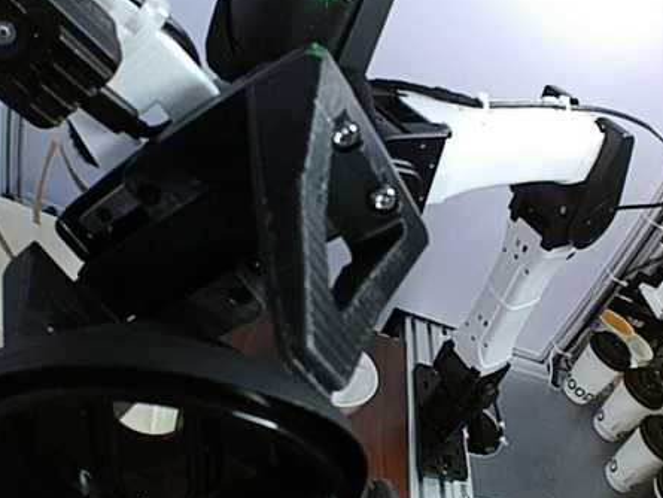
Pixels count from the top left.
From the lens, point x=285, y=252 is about 3.6 inches away.
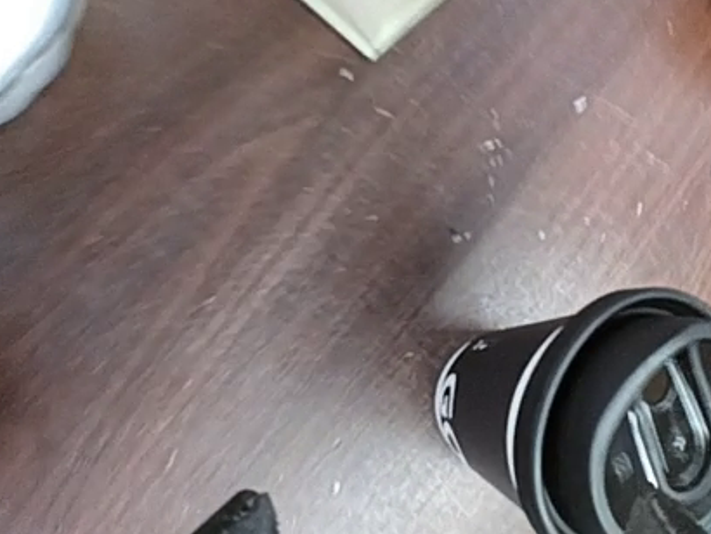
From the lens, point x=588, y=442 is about 5.2 inches away.
